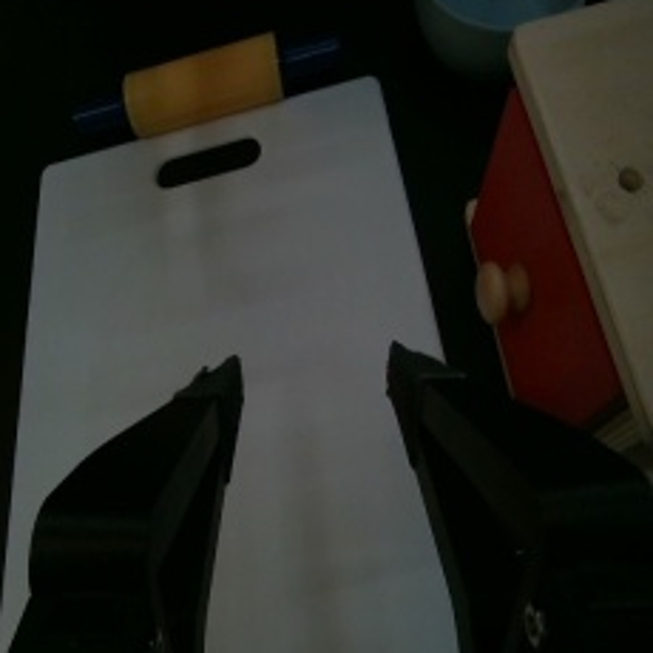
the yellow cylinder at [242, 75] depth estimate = 0.308 m.
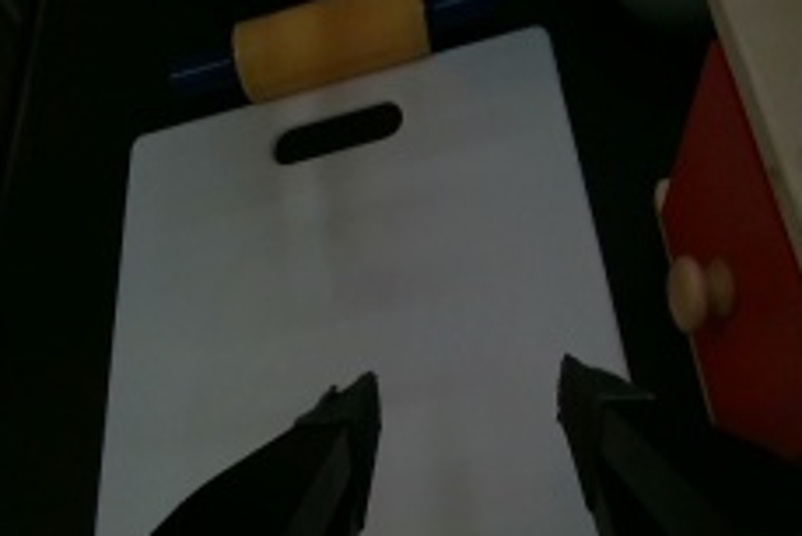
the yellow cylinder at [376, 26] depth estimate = 0.308 m.
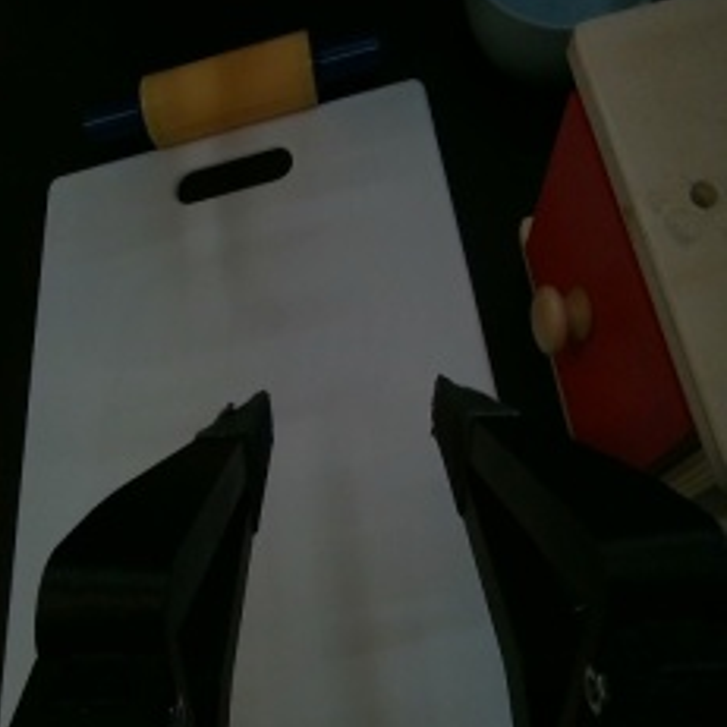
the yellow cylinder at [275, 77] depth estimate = 0.307 m.
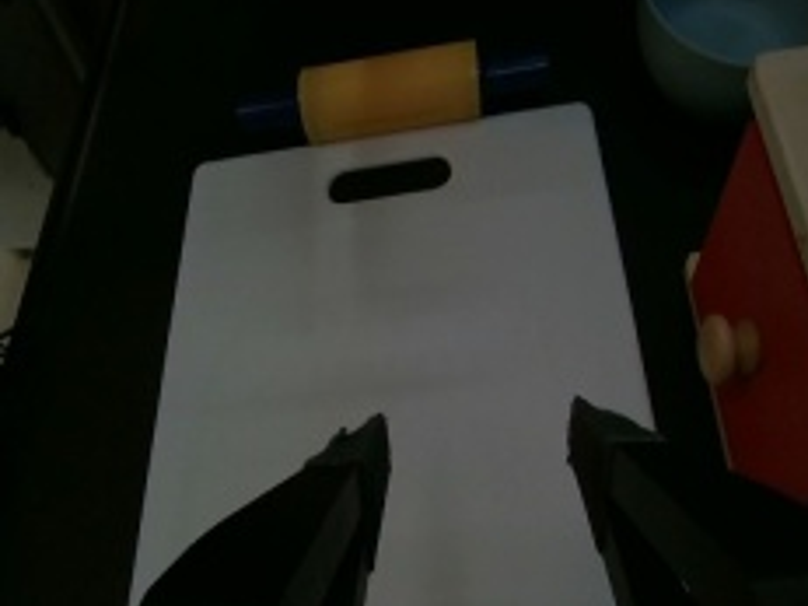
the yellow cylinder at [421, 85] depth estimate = 0.331 m.
